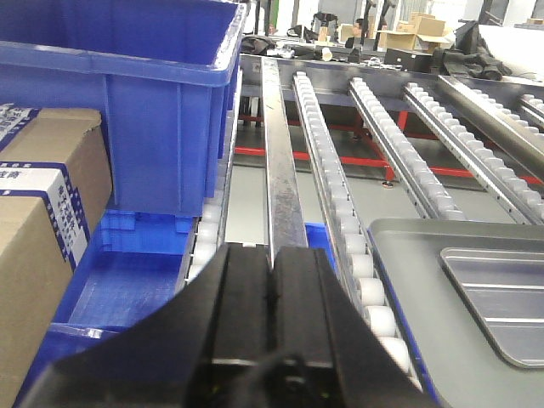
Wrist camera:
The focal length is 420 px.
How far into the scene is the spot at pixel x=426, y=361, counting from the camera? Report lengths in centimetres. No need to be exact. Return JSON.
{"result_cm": 34}

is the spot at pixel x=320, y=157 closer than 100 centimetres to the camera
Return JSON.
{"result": true}

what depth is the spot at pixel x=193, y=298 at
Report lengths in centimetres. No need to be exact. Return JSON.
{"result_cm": 9}

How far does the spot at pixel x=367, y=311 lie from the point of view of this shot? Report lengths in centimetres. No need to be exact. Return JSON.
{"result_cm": 38}

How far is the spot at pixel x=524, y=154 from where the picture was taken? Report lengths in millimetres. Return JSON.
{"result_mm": 723}

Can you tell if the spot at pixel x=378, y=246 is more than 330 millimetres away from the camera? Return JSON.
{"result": true}

